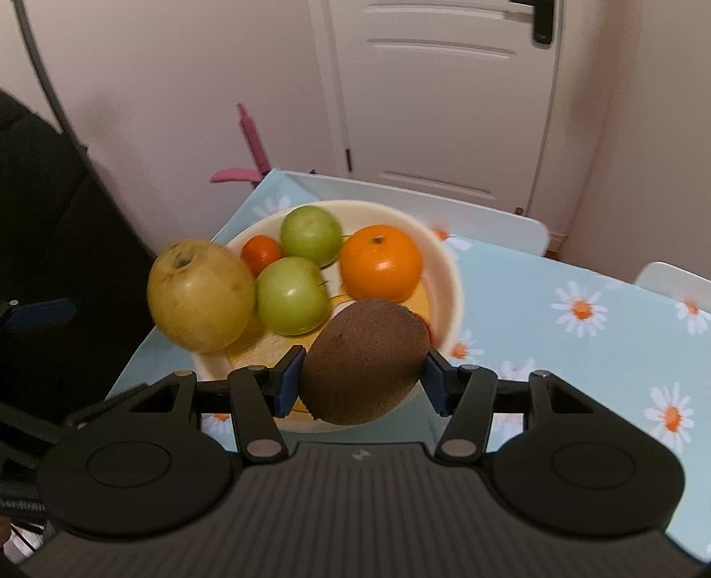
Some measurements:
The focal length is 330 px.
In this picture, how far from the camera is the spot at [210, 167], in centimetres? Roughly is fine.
80 centimetres
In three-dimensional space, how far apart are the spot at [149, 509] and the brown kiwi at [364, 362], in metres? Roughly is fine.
0.09 metres
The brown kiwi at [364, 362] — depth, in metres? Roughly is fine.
0.11 metres
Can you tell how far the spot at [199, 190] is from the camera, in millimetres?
783 millimetres
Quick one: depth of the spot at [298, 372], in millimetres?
121 millimetres
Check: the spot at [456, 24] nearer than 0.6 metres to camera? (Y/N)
N
